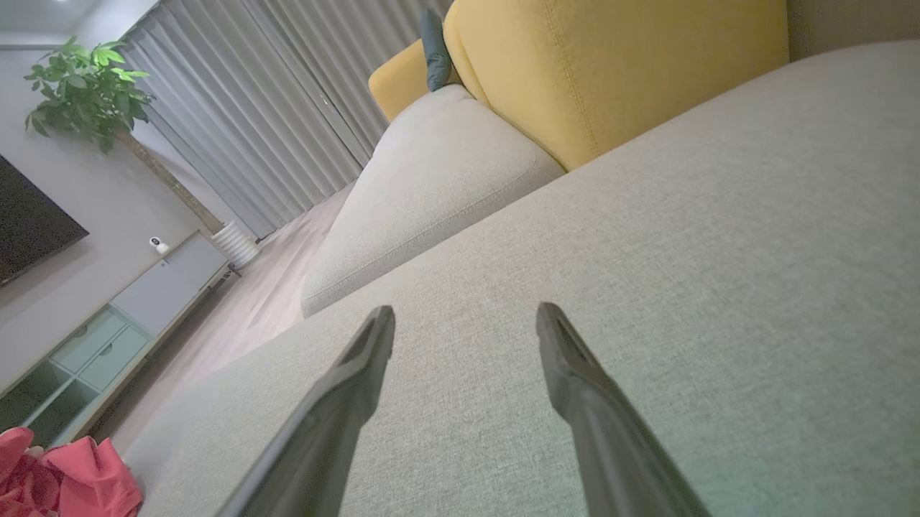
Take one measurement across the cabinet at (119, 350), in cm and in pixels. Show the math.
True size ≈ 36.8 cm
Endpoints: (90, 318), (136, 369)
Size in pixels = √((136 - 90)² + (369 - 318)²) = 69 px
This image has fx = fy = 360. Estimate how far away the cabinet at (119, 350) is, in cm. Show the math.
Distance = focal length × true size / size in pixels = 360 × 36.8 / 69 = 192.0 cm
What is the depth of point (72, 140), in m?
2.449
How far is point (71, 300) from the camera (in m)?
2.074
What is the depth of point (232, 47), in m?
3.068
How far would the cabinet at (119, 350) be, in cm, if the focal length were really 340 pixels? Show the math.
Distance = focal length × true size / size in pixels = 340 × 36.8 / 69 = 181.3 cm
